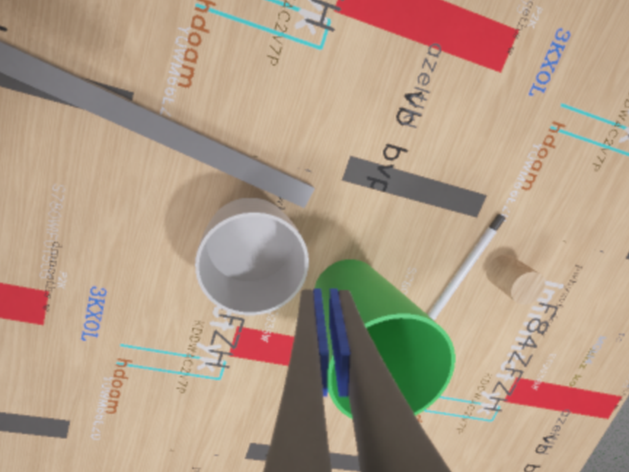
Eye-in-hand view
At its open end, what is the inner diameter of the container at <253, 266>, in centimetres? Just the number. 7.4
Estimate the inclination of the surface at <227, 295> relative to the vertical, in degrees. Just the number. 4
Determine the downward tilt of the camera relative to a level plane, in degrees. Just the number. 65
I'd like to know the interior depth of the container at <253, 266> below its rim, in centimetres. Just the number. 4.1
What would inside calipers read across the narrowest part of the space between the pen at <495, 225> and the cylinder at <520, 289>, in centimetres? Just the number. 1.8
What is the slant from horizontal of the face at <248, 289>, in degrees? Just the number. 83
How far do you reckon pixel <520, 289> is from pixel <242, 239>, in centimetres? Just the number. 23.3
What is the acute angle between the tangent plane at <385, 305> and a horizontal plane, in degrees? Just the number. 84
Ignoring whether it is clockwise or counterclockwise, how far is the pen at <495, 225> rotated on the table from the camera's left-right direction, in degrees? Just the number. 59
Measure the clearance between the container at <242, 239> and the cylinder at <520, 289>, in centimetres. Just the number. 17.8
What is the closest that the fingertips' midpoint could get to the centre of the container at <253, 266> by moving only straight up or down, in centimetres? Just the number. 5.6
